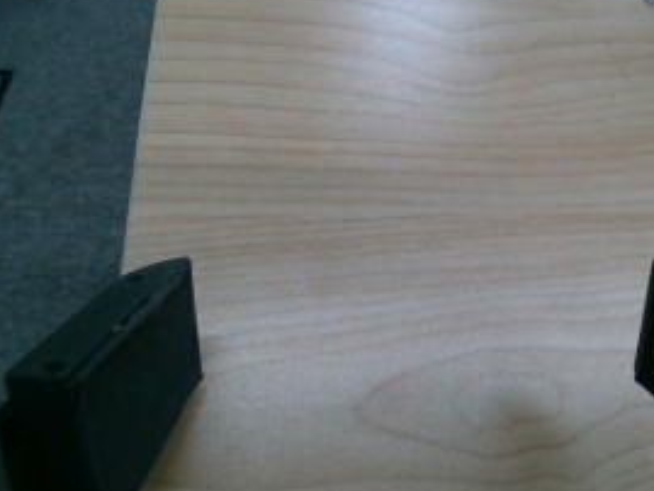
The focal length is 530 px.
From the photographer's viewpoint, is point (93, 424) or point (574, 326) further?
point (574, 326)

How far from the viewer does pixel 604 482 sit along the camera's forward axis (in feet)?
0.328

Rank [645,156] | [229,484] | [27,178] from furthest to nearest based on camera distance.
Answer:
[27,178]
[645,156]
[229,484]

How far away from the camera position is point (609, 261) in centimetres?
12.8

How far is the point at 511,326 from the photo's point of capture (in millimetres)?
116

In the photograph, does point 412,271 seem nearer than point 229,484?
No

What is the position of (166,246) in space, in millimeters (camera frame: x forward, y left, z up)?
(119, 35, 0)

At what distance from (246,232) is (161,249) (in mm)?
19

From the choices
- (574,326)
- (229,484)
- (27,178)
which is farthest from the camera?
(27,178)

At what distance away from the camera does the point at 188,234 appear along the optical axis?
0.398ft

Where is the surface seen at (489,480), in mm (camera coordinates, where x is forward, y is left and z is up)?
(99, -32, -46)

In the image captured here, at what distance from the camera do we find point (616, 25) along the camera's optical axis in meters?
0.183

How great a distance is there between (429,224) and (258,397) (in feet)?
0.189

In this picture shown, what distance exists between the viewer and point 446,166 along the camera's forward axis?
0.139 meters

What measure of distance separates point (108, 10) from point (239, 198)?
1.200m

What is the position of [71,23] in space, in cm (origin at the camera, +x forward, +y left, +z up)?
(111.2, 51.1, 44.8)

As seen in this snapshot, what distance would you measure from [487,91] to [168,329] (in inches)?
4.73

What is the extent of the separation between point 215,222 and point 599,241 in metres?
0.096

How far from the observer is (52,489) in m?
0.065

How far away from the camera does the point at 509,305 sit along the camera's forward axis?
119 millimetres

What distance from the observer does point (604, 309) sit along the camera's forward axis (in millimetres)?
121

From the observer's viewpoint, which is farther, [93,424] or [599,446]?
[599,446]

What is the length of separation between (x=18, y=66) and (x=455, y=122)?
1.122 m
